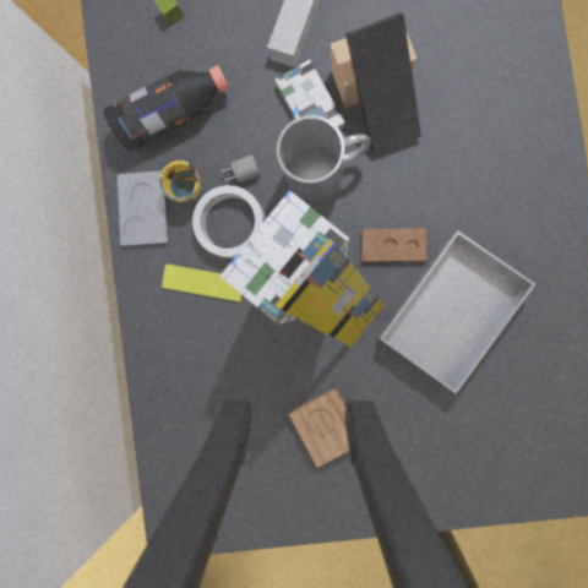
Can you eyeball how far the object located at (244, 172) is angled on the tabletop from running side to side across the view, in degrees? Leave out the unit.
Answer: 19
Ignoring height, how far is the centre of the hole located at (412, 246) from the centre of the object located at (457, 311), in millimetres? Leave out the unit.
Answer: 101
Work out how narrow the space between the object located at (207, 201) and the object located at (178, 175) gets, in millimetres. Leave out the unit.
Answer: 7
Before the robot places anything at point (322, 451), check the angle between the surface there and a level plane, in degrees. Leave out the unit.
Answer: 0
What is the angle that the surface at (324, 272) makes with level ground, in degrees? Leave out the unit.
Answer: 69
